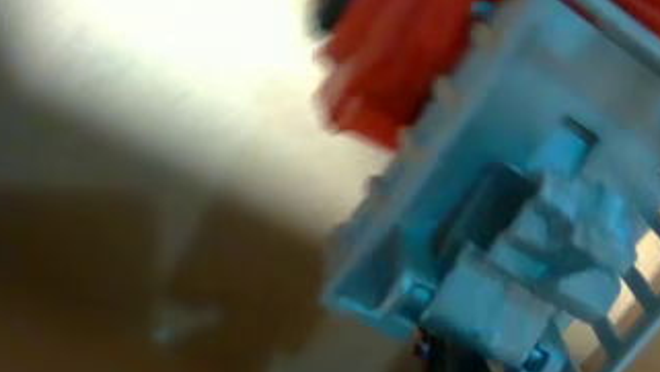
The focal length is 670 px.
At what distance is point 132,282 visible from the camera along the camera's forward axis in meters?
0.175

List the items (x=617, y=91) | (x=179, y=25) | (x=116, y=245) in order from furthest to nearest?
(x=116, y=245) > (x=179, y=25) > (x=617, y=91)

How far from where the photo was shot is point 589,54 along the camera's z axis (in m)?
0.079

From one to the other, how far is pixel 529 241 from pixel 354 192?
8.7cm

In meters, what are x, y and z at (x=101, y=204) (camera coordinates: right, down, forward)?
(-0.053, 0.004, 0.167)

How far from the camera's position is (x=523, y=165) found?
84 millimetres

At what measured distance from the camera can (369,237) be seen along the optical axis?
3.46 inches

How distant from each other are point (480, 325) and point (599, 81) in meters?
0.035

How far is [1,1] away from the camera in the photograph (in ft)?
0.490

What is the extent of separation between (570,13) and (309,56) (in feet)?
0.274

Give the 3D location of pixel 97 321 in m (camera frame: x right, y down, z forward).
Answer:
(-0.056, 0.033, 0.179)

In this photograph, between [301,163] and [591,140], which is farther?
[301,163]

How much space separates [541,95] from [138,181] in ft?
0.362

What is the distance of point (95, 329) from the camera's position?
0.178m

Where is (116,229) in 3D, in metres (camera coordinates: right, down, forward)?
(-0.050, 0.010, 0.170)

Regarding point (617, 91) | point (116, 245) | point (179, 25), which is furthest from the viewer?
point (116, 245)

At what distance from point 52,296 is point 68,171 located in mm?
33

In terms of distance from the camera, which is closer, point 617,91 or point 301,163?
point 617,91

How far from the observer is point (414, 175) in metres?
0.083

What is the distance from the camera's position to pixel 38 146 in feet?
0.531

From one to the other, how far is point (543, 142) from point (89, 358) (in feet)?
0.428

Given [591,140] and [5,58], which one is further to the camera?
[5,58]

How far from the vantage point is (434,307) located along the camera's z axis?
84mm
